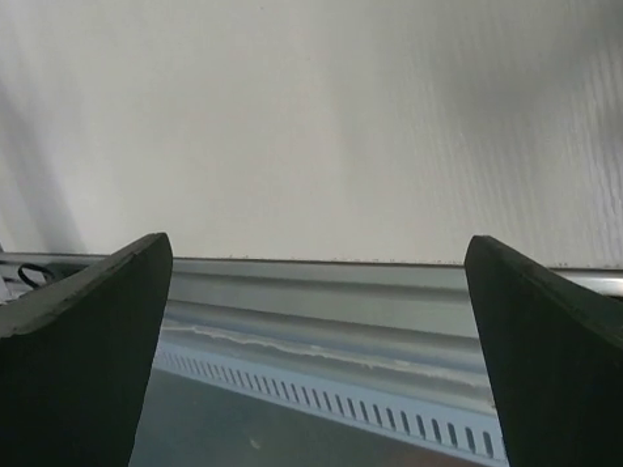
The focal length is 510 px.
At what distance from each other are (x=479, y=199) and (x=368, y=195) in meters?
0.061

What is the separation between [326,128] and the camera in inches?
11.38

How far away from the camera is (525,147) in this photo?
0.230 m

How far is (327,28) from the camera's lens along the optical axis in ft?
0.888

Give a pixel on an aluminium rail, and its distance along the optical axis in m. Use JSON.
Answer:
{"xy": [389, 284], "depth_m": 0.294}

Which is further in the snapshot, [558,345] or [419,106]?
[419,106]

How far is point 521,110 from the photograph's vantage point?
227 mm

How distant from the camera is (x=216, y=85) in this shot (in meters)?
0.328

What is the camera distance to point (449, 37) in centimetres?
23.6

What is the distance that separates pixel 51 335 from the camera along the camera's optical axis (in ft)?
0.283

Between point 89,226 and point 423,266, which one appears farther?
point 89,226

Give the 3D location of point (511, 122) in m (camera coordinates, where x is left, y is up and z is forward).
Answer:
(-0.087, 0.049, 0.231)

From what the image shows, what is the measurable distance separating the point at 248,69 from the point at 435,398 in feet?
0.716

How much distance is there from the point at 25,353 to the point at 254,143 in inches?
10.04

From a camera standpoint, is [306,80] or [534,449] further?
[306,80]

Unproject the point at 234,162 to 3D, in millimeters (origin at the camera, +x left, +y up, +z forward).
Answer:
(50, 46, 338)

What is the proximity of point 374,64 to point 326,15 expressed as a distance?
0.037 metres

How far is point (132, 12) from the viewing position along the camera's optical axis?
35.3cm
